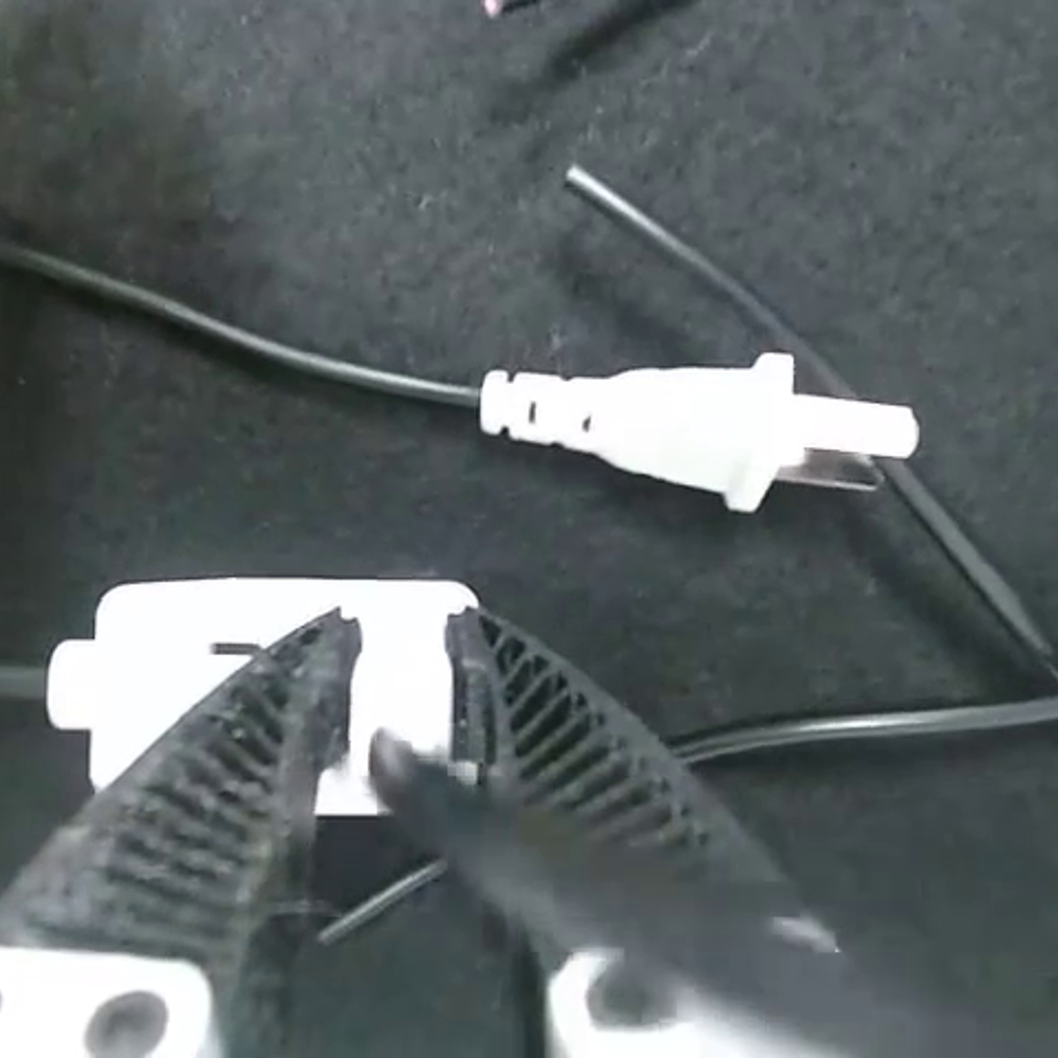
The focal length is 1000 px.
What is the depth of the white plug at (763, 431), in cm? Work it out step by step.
Physical span ≈ 4.4 cm
Edges: (557, 445), (916, 421)
Apparent span = √((916 − 557)² + (445 − 421)²) = 360 px
Distance from the camera = focal length × physical span ÷ apparent span = 1000 × 4.4 ÷ 360 = 12.2 cm
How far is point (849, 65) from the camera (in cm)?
13.0
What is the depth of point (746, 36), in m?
0.130
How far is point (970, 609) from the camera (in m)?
0.139
